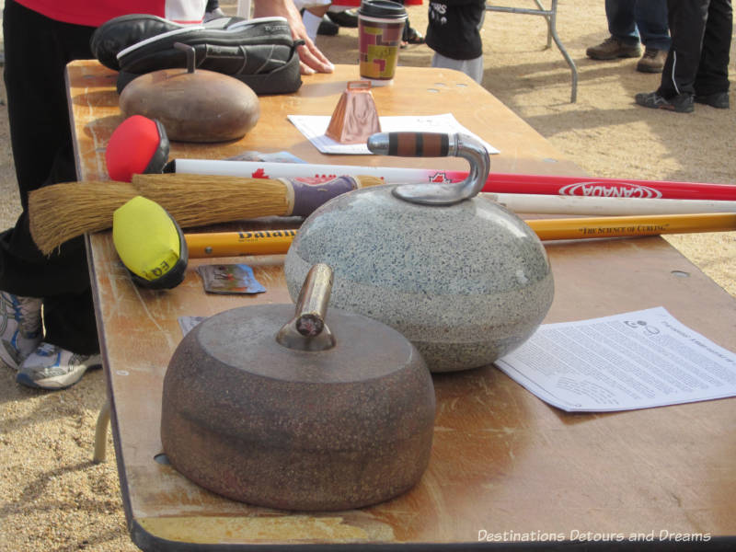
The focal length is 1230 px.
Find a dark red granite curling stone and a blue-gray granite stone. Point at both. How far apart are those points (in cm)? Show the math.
Dark red granite curling stone: pixel (299, 406), depth: about 106.7 cm
Blue-gray granite stone: pixel (430, 272), depth: about 123.2 cm
Offset in the image plane: about 16.8 cm
Depth offset = 123.2 - 106.7 = 16.5 cm
Straight-line distance = sqrt(offset in the image plane^2 + depth offset^2) = sqrt(16.8^2 + 16.5^2) = 23.5 cm
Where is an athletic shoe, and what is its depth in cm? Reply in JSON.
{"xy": [54, 367], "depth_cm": 236.8}
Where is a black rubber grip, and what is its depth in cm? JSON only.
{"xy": [419, 144], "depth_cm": 129.7}
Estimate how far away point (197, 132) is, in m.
1.880
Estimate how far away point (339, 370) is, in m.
1.094
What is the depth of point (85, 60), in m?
2.389
